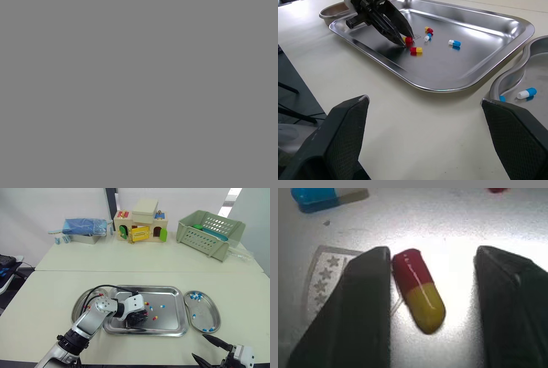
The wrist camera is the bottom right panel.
Query: Need to know how long the red-yellow capsule located at <418, 289> is before moving on.
Result: Around 0.8 in.
